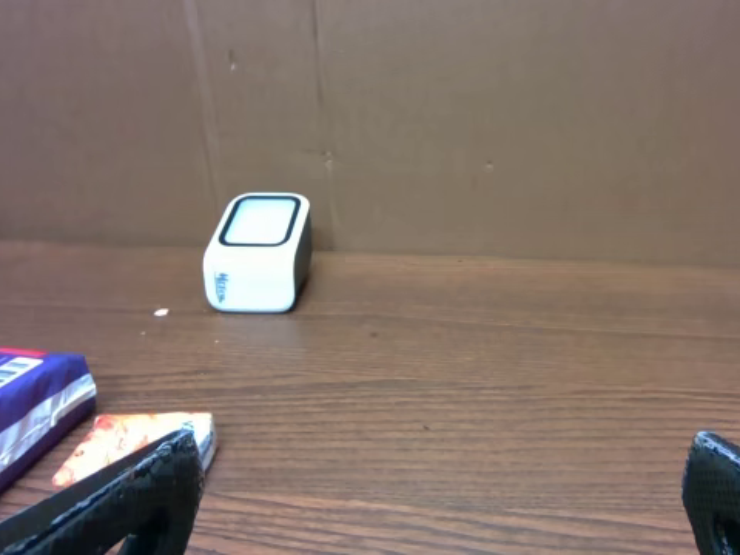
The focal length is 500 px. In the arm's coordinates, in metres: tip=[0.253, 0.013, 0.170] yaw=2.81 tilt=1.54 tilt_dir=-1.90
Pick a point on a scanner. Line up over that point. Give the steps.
Scanner: pixel (256, 252)
Where the gripper would land: below the image
Offset right in the image: about -0.180 m
Offset up in the image: about 0.377 m
Image right, in the arm's axes = (cos(yaw), sin(yaw)) = (cos(2.81), sin(2.81)) = (-0.946, 0.326)
Image up, in the arm's axes = (-sin(yaw), cos(yaw)) = (-0.326, -0.946)
Move = offset right * image right + offset up * image up = -0.180 * (-0.946, 0.326) + 0.377 * (-0.326, -0.946) = (0.047, -0.415) m
New position = tip + move = (0.253, 0.013) + (0.047, -0.415) = (0.300, -0.402) m
Length of the move = sqrt(0.047^2 + (-0.415)^2) = 0.418 m
Lined up before the move (within 0.02 m)? 0.418 >= 0.02, so no
